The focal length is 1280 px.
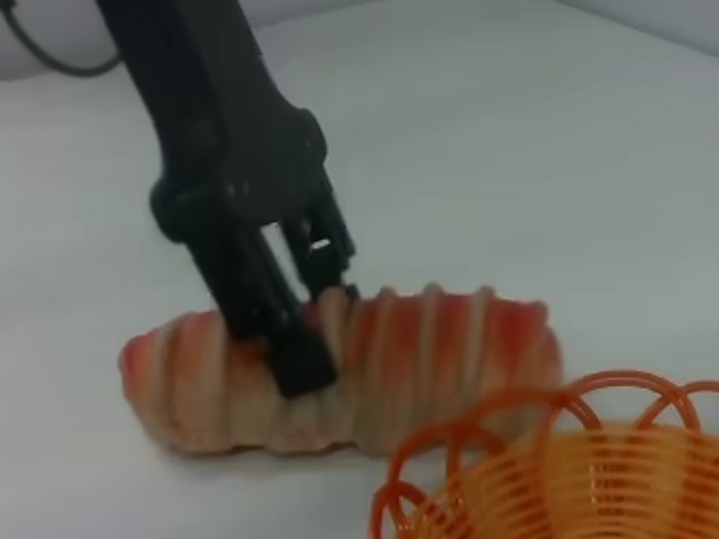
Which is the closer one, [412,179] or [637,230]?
[637,230]

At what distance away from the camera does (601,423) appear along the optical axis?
36.6cm

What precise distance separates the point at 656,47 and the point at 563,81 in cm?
8.1

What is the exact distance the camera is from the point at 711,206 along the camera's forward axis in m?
0.563

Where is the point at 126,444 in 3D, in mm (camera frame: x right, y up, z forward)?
(-80, -60, 445)

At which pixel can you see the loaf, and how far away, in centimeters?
(425,344), 40.1 centimeters

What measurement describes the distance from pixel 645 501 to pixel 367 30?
0.607 m

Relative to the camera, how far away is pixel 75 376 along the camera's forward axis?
0.495 m

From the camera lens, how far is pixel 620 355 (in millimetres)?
455

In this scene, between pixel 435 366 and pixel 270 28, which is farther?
pixel 270 28

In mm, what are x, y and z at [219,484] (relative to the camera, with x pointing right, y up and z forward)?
(-45, -69, 415)

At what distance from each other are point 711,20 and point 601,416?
1.358ft

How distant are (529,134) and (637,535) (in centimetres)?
36.0

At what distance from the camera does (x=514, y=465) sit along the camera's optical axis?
14.25 inches

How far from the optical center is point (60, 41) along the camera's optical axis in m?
0.912

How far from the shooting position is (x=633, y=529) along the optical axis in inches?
13.70

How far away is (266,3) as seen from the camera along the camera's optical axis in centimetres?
95.3

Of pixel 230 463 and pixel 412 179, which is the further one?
pixel 412 179
